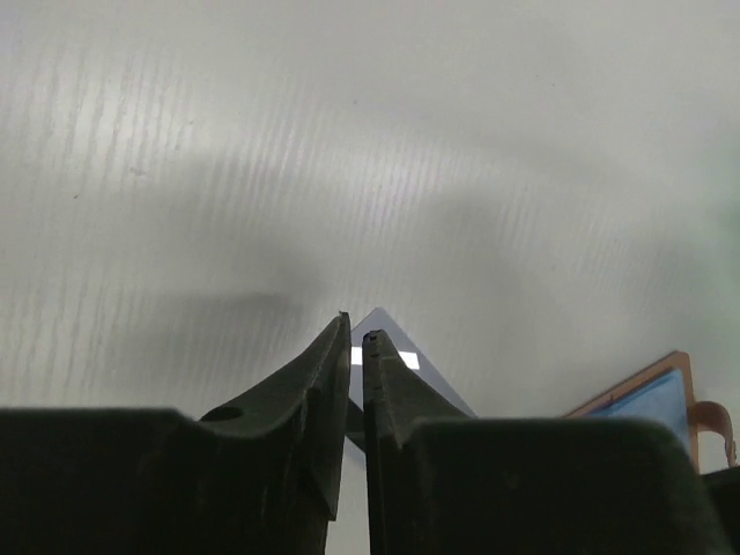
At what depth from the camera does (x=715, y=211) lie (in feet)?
0.80

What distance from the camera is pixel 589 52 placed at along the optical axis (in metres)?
0.20

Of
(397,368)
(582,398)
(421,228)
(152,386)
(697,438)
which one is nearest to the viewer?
(397,368)

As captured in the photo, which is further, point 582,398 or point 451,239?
point 582,398

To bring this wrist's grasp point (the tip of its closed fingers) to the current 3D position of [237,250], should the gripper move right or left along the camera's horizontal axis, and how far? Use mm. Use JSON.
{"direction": "left", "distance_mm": 42}

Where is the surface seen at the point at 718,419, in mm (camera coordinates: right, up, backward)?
(205, -81, -265)

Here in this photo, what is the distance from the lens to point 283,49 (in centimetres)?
15.5

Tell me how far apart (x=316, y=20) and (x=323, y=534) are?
0.16 m

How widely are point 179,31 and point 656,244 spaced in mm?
236

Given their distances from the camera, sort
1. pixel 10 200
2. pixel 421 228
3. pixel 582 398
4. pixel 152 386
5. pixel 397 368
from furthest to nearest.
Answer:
pixel 582 398
pixel 421 228
pixel 152 386
pixel 10 200
pixel 397 368

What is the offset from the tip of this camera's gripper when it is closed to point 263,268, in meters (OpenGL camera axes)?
(-0.034, 0.024, -0.018)

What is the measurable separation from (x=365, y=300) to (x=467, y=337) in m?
0.05

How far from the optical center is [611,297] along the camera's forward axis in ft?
0.76

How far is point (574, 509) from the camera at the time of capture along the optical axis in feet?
0.10

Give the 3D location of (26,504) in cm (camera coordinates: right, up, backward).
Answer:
(-2.3, -1.5, -3.0)

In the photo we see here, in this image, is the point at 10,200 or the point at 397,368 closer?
the point at 397,368

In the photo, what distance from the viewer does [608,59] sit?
202 mm

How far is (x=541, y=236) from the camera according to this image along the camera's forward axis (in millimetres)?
208

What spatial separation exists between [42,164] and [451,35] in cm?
15.0

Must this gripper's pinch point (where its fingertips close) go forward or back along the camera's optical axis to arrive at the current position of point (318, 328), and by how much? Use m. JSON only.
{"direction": "forward", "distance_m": 0.030}

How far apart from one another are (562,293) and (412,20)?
5.44 inches

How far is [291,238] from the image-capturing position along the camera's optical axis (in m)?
0.17

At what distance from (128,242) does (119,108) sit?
0.140 feet

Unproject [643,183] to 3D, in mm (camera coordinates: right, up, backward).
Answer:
(135, 50, -223)

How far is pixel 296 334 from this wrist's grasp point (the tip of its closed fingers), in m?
0.04

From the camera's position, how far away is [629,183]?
22.0 centimetres

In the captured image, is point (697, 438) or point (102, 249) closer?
point (102, 249)
